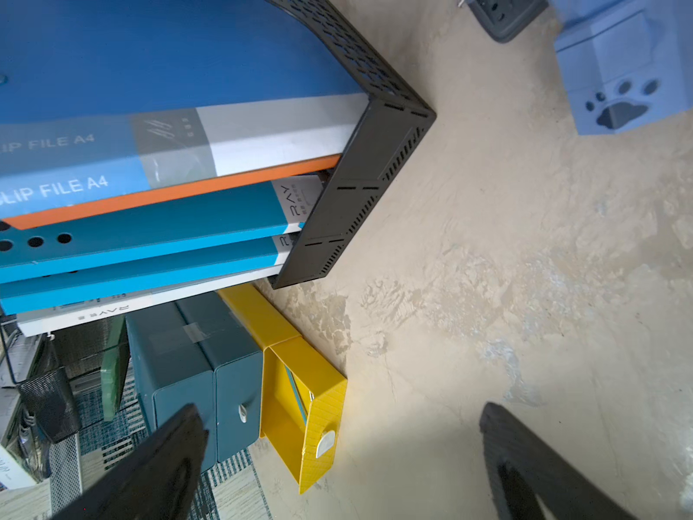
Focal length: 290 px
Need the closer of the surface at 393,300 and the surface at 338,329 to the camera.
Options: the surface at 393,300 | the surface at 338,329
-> the surface at 393,300
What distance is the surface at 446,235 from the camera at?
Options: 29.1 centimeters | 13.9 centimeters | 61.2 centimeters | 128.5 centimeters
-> 29.1 centimeters
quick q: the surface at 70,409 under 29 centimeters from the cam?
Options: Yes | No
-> No
